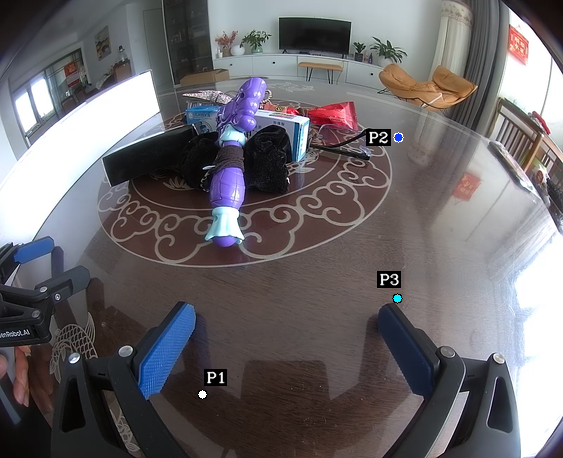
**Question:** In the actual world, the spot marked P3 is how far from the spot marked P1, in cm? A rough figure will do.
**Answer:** 13 centimetres

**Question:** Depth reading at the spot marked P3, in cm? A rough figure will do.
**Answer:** 12 centimetres

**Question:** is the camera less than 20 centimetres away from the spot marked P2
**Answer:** No

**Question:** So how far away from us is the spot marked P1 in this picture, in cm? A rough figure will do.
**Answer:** 9 centimetres

